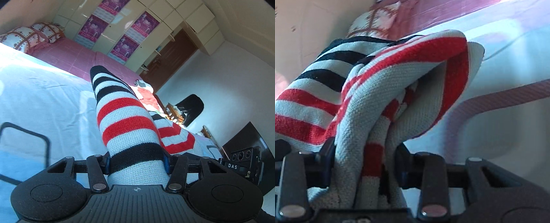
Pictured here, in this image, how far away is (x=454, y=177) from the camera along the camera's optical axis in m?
0.09

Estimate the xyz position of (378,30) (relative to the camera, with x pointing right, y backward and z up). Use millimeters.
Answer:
(-172, -1188, 418)

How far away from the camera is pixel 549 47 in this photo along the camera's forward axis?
262mm

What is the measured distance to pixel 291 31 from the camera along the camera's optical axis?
1.18 meters

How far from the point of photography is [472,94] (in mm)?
297

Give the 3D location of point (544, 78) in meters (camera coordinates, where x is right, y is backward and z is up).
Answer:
(0.153, -0.245, 0.033)

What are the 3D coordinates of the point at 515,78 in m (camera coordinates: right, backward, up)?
(0.126, -0.273, 0.037)

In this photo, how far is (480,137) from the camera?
9.94 inches

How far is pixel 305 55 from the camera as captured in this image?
124.5cm

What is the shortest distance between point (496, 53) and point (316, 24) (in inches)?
51.16

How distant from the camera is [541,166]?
0.19 m

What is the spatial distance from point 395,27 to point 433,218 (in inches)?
53.66

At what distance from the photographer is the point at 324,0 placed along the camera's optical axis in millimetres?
1375

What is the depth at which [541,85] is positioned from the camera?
0.24m
